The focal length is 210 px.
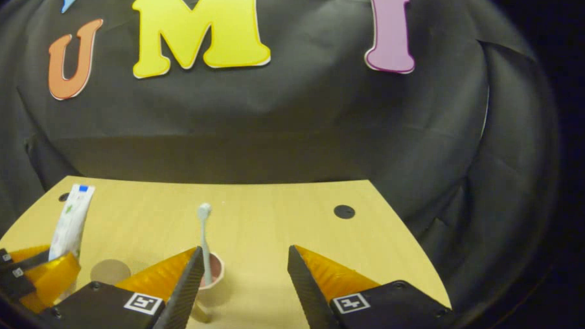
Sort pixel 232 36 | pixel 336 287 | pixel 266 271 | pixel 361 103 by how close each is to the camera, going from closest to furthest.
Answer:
1. pixel 336 287
2. pixel 266 271
3. pixel 232 36
4. pixel 361 103

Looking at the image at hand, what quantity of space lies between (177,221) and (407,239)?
1.574ft

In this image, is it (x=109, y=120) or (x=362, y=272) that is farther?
(x=109, y=120)

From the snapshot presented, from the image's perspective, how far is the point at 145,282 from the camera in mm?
73

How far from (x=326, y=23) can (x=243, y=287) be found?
0.574 m

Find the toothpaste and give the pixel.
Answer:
(70, 229)

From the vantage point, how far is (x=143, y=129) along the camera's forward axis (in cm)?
41.6

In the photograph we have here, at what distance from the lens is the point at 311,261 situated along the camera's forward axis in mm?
118

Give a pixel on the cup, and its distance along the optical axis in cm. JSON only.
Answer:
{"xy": [216, 268], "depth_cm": 21.1}

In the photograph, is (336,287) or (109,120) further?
(109,120)

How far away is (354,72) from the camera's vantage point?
41.8cm

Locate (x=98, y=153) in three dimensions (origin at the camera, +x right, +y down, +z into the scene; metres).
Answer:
(-0.553, -0.046, 0.431)

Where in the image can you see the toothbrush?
(204, 238)

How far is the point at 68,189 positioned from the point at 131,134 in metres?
0.354

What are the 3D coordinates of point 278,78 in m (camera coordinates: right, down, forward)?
(-0.019, -0.200, 0.405)

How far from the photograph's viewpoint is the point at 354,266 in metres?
0.311

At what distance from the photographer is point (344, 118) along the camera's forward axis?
472 millimetres

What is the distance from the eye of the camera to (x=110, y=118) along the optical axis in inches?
15.19

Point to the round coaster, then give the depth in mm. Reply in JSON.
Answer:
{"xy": [109, 271], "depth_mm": 215}

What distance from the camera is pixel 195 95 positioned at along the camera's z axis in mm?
399

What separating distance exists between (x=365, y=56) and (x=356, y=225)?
40.7cm
